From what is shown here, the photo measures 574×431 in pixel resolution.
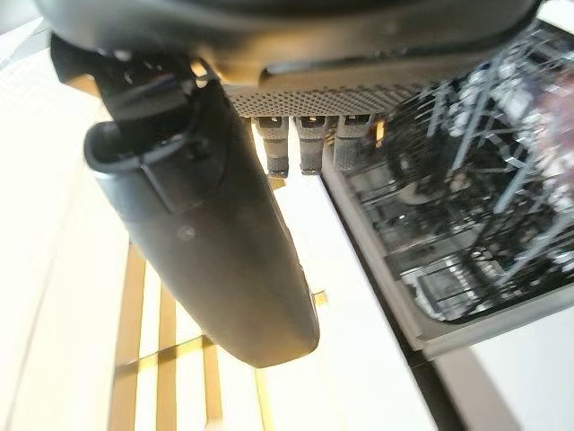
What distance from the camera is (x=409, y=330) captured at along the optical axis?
28.9 cm

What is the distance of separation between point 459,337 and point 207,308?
0.30m

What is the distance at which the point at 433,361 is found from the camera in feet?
0.86

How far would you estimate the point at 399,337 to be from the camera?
283mm

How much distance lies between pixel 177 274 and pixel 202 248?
11 mm

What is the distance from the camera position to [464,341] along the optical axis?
0.27 metres

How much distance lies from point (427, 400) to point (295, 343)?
22.4cm

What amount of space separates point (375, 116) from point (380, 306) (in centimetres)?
23.8

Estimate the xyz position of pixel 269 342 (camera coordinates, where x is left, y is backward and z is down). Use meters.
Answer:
(0.005, -0.087, 0.038)

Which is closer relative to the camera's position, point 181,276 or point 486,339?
point 181,276

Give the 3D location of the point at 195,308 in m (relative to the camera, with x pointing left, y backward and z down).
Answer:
(0.024, -0.072, 0.022)

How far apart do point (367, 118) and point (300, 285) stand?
0.08 metres

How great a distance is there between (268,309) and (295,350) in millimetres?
31

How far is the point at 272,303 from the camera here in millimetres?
76

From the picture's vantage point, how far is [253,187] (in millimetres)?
61

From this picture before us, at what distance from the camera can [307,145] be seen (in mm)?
163

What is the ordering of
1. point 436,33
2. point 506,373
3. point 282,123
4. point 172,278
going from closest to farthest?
1. point 436,33
2. point 172,278
3. point 282,123
4. point 506,373

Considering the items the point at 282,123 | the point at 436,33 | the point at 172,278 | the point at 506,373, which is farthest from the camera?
the point at 506,373

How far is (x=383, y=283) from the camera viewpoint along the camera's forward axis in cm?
33.1

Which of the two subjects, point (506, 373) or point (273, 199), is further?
point (506, 373)

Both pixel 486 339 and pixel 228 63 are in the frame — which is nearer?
pixel 228 63

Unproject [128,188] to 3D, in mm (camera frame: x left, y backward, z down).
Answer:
(29, -50, -7)

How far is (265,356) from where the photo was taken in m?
0.09
